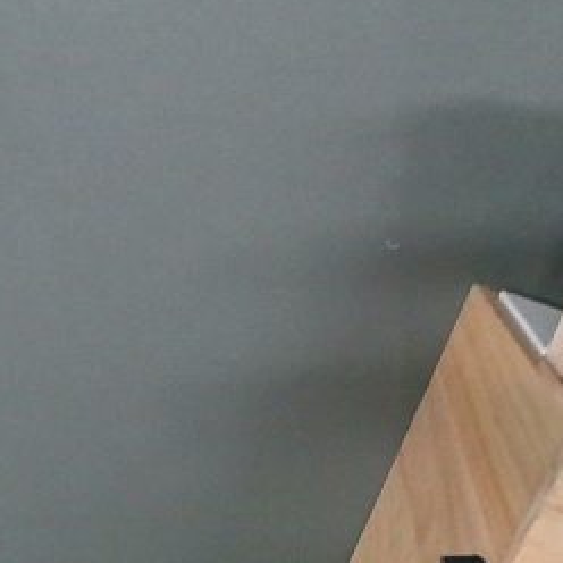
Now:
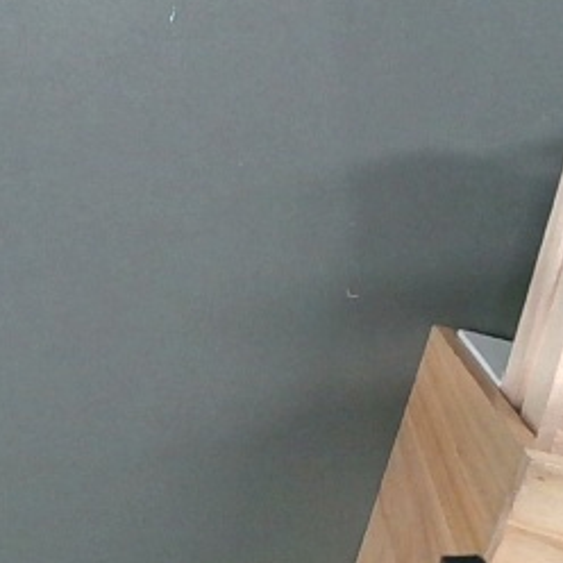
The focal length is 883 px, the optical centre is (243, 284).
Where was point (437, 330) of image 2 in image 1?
[477, 289]
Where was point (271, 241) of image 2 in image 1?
[312, 182]
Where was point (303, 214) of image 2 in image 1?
[348, 156]
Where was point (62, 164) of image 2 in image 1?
[100, 82]
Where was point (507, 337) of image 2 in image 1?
[555, 304]
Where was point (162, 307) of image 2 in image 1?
[192, 241]
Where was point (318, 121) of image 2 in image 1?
[375, 58]
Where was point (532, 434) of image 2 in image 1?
out of view
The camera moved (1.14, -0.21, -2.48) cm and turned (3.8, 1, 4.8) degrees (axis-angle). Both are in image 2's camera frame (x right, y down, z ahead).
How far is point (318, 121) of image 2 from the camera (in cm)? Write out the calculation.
Match in image 1: (375, 58)
Lens distortion: small
With the camera's turn undone = (375, 58) rotated by (-3.8, -1, -4.8) degrees = (341, 110)
Disparity in x = 341 - 318 = 23 px
Pixels from centre = 341 - 243 = 98 px
Depth = (focal length * move right - pixels from centre * move ahead) / disparity = (883 * 1.14 - 98 * (-2.48)) / 23 = (1006.62 - (-243.04)) / 23 = 1249.66 / 23 = 54.3 cm
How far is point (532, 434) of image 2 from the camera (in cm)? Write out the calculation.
Match in image 1: out of view, so can't triangulate
Depth ≈ 39.7 cm
